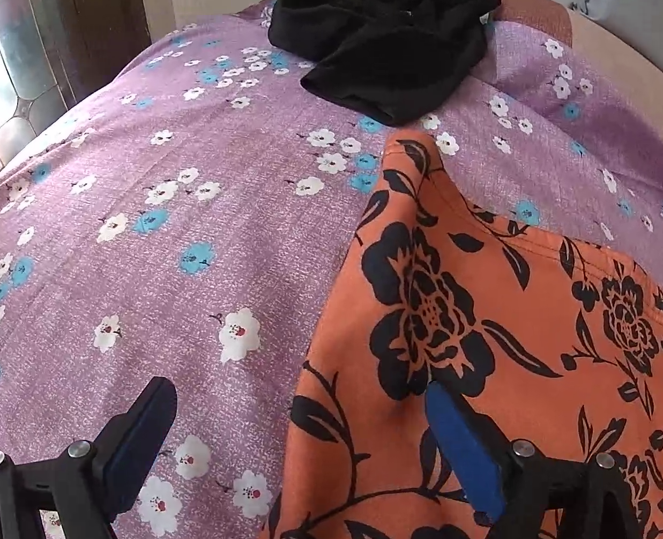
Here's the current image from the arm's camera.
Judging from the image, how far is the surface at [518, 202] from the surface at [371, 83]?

In the real scene, the surface at [518, 202] and the surface at [371, 83] are separated by 17.9 cm, point to point.

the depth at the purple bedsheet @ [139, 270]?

From the lens, the purple bedsheet @ [139, 270] is about 17.1 cm away.

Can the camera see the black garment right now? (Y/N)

Y.

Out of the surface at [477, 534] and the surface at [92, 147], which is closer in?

Of the surface at [477, 534] and the surface at [92, 147], the camera is closer to the surface at [477, 534].

